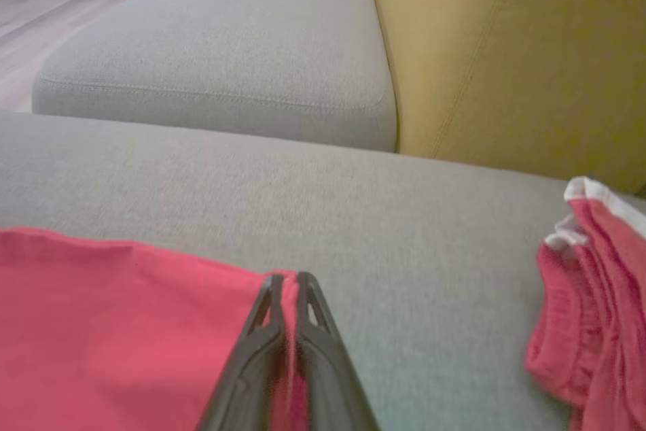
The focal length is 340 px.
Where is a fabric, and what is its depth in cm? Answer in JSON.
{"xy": [238, 58], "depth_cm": 47.5}
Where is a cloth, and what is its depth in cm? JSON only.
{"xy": [624, 342], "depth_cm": 13.1}
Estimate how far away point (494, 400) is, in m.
0.16
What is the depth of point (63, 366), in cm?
15.5
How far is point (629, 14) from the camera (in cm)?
27.3
